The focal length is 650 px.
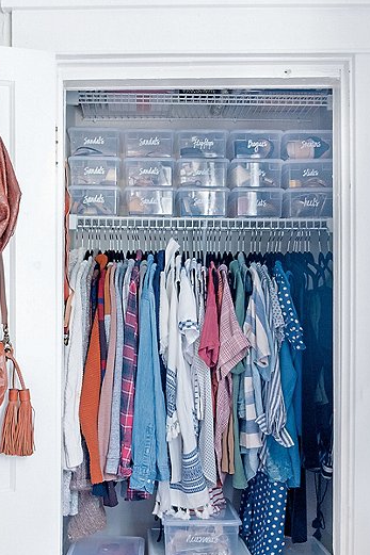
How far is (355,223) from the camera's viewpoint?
176cm

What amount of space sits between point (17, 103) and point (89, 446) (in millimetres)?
1089

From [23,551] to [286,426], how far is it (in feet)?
3.22

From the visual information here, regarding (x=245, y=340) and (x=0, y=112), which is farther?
(x=245, y=340)

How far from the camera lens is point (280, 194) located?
2368mm

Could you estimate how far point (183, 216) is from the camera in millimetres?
2332

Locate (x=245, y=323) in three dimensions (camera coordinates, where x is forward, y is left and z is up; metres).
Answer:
(2.23, -0.21, -0.16)

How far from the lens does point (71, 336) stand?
216cm

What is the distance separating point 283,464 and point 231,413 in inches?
9.5

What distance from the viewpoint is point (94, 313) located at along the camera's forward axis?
7.38 ft

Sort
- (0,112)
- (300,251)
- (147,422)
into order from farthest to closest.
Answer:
(300,251) > (147,422) > (0,112)

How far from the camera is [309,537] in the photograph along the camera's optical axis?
246 cm

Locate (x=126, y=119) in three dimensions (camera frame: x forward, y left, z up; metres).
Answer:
(2.68, 0.24, 0.63)

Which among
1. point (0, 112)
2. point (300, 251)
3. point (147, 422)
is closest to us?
point (0, 112)

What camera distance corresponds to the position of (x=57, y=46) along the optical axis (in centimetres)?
176

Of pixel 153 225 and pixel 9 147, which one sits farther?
pixel 153 225

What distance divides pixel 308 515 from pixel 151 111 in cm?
173

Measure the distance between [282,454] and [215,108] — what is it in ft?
4.31

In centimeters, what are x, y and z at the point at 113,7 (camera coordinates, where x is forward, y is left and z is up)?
(176, 19, 70)

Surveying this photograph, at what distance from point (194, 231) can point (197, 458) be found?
2.97 ft

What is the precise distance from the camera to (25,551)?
157cm

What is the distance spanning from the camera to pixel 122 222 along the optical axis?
2.40 meters

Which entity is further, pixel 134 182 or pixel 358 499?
pixel 134 182
